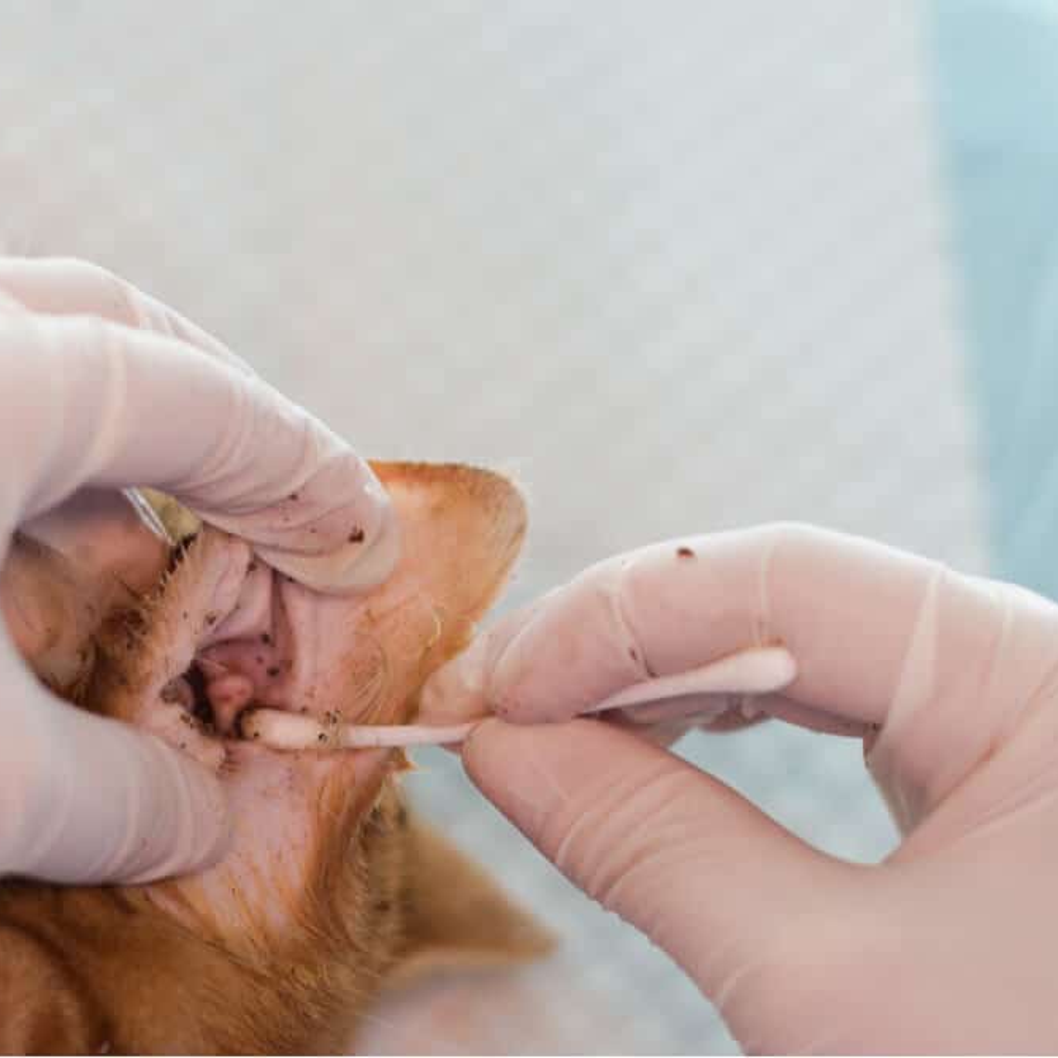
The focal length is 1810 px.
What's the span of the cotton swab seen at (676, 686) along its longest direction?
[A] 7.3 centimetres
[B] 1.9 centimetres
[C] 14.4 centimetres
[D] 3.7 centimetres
A

